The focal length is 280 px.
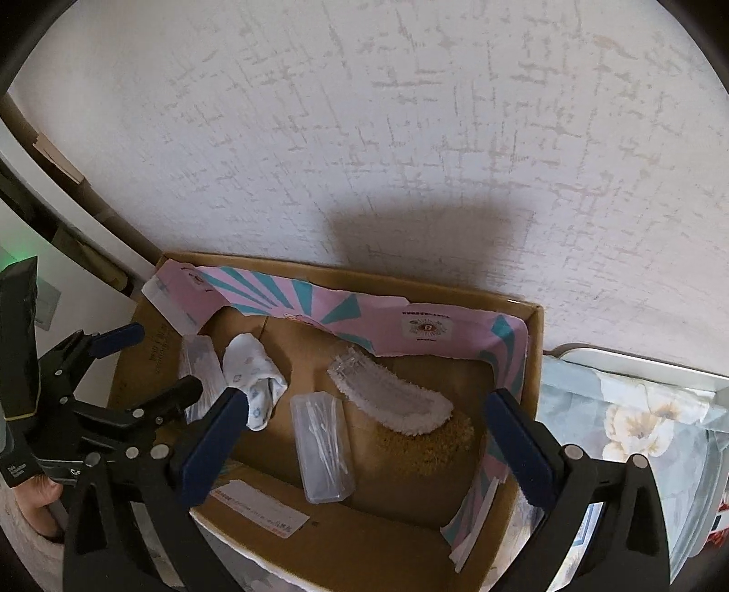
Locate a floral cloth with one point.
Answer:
[639,424]

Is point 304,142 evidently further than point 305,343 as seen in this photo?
No

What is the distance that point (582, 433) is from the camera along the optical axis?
0.471 feet

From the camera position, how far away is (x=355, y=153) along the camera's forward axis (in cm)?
8.2

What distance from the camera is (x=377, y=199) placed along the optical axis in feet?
0.329

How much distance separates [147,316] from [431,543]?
300 mm

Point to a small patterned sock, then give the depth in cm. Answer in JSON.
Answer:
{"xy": [254, 379], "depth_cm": 19.7}

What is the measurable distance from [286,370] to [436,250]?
0.170m

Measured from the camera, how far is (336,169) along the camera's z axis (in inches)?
3.59

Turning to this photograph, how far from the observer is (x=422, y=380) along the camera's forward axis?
0.196 m

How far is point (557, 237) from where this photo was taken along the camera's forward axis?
0.082m

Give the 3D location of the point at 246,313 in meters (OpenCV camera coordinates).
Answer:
(-0.117, 0.016, 0.260)

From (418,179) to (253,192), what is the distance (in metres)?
0.076

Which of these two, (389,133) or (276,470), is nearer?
(389,133)

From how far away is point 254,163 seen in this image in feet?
0.319

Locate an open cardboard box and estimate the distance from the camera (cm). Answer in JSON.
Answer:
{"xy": [365, 543], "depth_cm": 12.0}

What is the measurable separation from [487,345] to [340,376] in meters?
0.106

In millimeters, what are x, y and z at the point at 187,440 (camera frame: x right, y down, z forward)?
(-55, 44, 65)

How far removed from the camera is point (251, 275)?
0.182m
